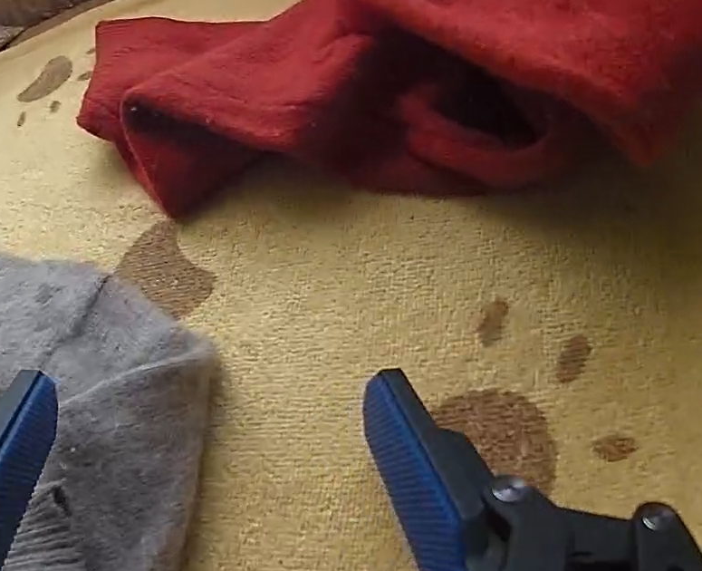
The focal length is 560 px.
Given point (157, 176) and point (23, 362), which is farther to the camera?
point (157, 176)

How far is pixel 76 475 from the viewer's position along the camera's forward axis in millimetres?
119

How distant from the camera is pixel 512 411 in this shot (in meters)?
0.133

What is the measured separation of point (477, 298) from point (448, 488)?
0.244ft

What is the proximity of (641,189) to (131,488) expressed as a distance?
0.166 meters

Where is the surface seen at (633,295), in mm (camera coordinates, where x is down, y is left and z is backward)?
(4, -79, -139)

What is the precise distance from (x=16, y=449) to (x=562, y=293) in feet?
0.439

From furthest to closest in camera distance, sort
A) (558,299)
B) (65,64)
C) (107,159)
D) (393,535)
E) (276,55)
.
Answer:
(65,64)
(107,159)
(276,55)
(558,299)
(393,535)

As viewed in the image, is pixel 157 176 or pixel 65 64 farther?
pixel 65 64

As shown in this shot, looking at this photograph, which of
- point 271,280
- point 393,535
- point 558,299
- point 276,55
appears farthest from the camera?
point 276,55

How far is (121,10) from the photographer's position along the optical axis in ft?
0.953

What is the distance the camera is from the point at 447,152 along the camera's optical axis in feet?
0.517

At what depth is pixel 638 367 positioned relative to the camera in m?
0.130

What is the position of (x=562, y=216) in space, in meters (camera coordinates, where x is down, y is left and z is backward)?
(-0.019, -0.064, -0.157)

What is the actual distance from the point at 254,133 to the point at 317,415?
8.4 centimetres

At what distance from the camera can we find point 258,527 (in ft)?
0.422

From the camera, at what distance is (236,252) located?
0.576ft

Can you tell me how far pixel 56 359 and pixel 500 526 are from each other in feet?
0.429

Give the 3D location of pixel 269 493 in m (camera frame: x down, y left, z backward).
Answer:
(0.053, 0.018, -0.133)

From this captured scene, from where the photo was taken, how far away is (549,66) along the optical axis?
105 mm

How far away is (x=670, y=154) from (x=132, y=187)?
19.8 centimetres

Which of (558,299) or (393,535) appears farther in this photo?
(558,299)

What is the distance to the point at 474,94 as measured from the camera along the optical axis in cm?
15.9
